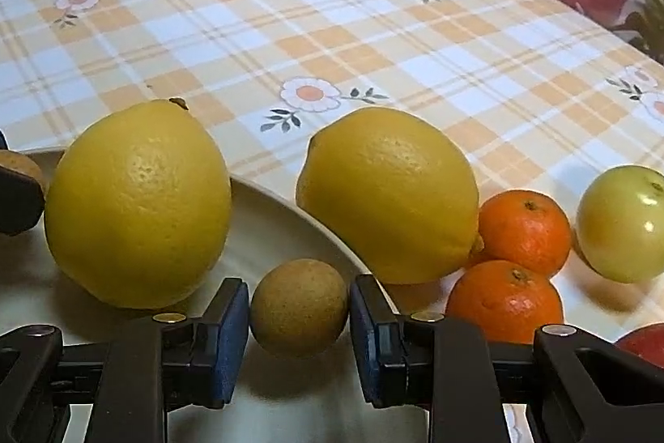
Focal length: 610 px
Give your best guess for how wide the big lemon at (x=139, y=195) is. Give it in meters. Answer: around 0.053m
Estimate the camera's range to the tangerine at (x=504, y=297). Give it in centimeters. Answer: around 17.3cm
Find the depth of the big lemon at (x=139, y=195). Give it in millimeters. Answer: around 156mm
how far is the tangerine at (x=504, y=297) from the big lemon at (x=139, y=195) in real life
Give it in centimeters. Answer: around 11.1cm
